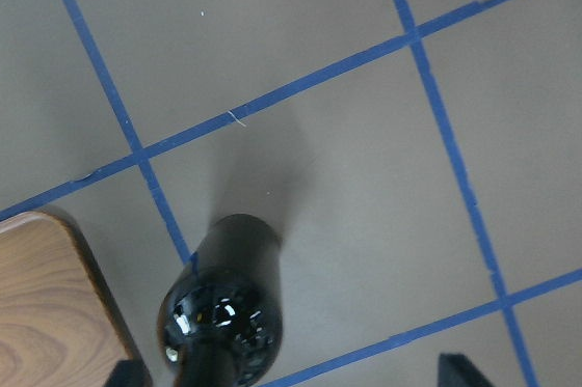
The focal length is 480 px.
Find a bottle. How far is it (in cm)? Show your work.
Pixel: (220, 314)
Edges: (158, 325), (280, 329)
Size in the image = √((280 - 158)² + (329 - 325)²) = 122 px
Physical size ≈ 6.9 cm
Depth = focal length × physical size / size in the image = 480 × 6.9 / 122 = 27.1 cm
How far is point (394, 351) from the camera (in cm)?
42.9
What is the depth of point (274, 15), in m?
0.383
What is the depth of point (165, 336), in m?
0.264
